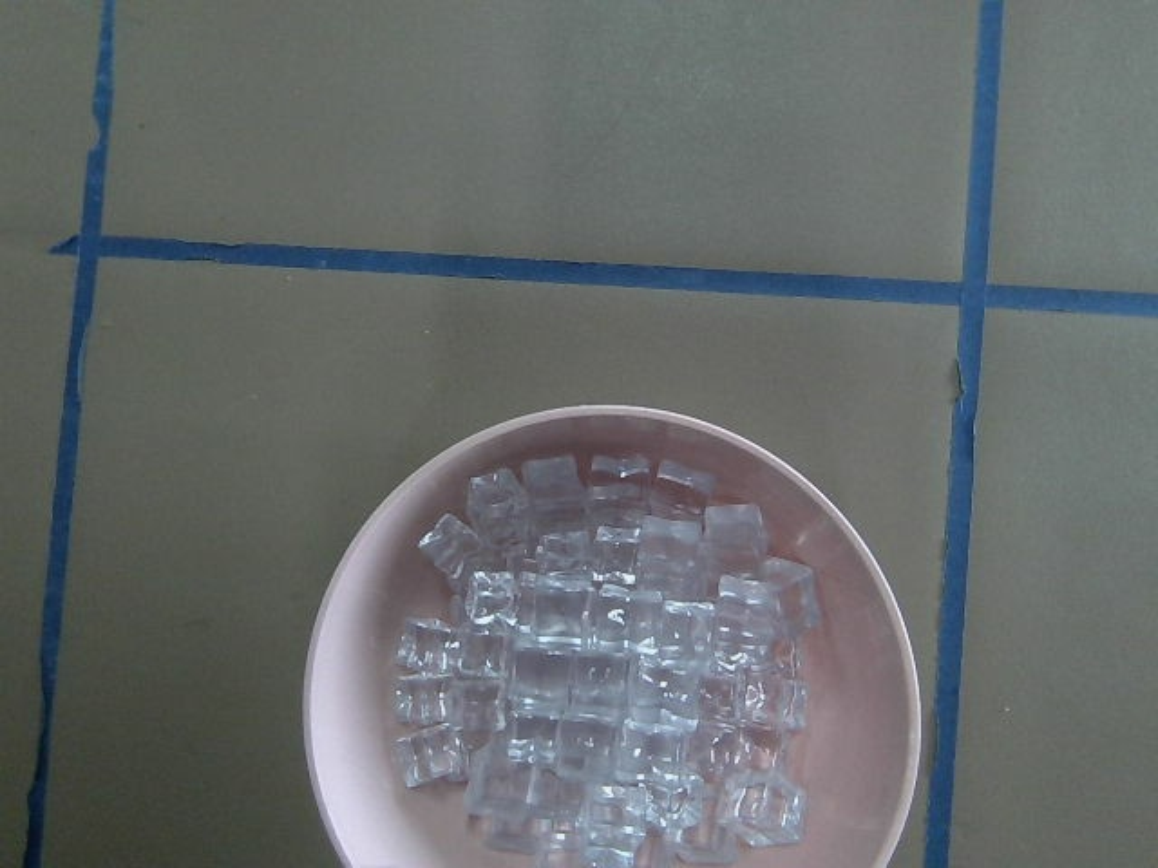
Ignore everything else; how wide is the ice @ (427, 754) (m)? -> 0.025
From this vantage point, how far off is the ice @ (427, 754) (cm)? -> 32.8
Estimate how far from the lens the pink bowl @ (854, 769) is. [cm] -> 29.9
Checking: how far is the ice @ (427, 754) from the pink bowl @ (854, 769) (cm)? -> 16.1
